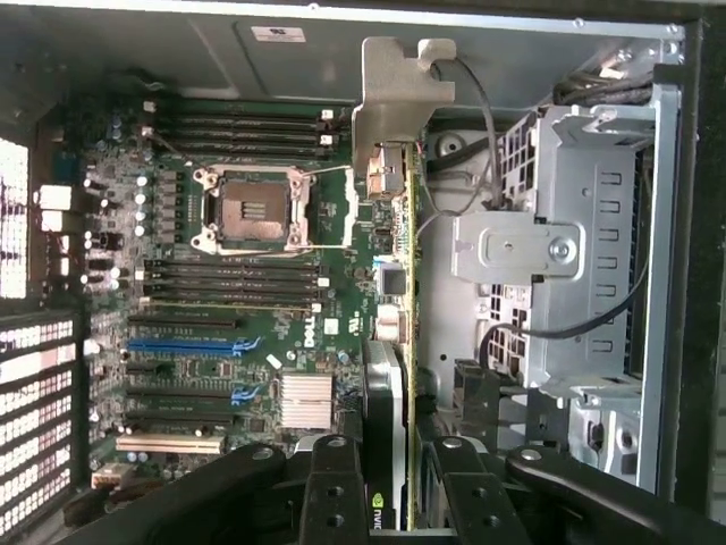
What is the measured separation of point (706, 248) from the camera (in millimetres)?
236

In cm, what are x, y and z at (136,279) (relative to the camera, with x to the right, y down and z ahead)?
(-18.1, 0.1, 35.6)

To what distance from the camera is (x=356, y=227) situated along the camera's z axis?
0.38 m

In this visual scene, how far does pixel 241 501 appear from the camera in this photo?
0.299 ft

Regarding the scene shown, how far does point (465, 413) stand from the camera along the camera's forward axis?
0.31m

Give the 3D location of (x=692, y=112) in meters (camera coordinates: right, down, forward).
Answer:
(0.175, -0.088, 0.234)

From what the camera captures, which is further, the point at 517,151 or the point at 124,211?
the point at 124,211

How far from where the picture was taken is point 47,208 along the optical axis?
343 mm

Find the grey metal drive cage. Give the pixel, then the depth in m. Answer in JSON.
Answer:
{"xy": [590, 261], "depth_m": 0.303}

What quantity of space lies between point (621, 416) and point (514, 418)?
6.6cm

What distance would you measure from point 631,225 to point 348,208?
0.692ft

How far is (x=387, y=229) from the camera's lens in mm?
369

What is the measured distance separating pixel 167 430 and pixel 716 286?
40.4 cm

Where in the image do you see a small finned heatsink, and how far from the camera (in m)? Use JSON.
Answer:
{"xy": [307, 400], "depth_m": 0.373}

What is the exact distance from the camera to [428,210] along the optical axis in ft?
1.27

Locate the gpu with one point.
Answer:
(394, 278)

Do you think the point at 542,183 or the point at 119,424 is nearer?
the point at 542,183

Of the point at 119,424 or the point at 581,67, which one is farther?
the point at 119,424

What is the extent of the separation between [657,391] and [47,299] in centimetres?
42.7

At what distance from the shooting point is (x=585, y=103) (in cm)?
29.0

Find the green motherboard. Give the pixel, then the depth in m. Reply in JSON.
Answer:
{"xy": [262, 285], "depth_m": 0.375}
